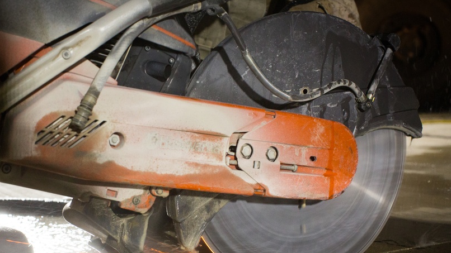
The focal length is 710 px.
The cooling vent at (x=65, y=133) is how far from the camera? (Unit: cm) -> roughly 99.0 centimetres
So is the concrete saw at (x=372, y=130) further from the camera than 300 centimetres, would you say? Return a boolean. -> false
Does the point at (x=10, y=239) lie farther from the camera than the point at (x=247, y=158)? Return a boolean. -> true
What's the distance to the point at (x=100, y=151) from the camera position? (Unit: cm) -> roughly 99.9 centimetres
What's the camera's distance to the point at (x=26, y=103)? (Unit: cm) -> roughly 97.8 centimetres
